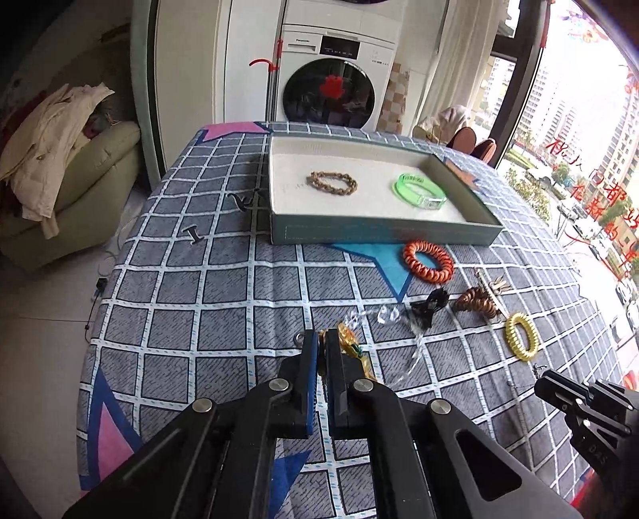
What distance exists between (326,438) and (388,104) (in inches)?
61.23

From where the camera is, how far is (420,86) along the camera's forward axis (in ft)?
3.732

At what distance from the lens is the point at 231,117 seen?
3.483 feet

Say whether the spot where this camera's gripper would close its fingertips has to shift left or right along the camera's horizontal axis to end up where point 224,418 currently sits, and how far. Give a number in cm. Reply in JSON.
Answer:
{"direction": "left", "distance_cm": 3.0}

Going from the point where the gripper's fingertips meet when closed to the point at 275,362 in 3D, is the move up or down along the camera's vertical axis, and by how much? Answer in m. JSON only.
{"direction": "down", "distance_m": 0.025}

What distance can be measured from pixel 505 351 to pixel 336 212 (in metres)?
0.228

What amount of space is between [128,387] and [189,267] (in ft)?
0.378

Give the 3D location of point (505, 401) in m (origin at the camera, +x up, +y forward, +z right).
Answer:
(-0.109, 0.146, 0.156)

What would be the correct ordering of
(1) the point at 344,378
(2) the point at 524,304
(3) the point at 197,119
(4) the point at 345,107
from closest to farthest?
1. (1) the point at 344,378
2. (2) the point at 524,304
3. (3) the point at 197,119
4. (4) the point at 345,107

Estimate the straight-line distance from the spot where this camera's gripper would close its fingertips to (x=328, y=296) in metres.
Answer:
0.066

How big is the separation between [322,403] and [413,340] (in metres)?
0.085

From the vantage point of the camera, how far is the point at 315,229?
0.212 meters

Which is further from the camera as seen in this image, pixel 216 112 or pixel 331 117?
pixel 331 117

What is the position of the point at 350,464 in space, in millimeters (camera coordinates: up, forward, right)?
(-115, 115, 17)

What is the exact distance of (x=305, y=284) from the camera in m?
0.197

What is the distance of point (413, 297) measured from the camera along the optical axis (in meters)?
0.205

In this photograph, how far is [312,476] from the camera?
0.355ft

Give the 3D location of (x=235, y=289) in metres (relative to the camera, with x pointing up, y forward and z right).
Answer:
(-0.013, 0.185, -0.068)

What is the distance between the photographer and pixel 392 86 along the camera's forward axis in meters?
1.074

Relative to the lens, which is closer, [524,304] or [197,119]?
[524,304]

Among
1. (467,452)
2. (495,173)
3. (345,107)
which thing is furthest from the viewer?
(345,107)

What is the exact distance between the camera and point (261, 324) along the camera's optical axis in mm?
169

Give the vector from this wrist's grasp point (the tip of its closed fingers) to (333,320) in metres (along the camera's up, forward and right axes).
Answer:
(-0.001, 0.050, 0.009)

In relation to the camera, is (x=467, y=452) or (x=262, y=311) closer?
(x=467, y=452)

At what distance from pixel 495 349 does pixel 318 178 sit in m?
0.281

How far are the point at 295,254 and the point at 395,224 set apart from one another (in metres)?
0.097

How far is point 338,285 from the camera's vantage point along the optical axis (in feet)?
0.664
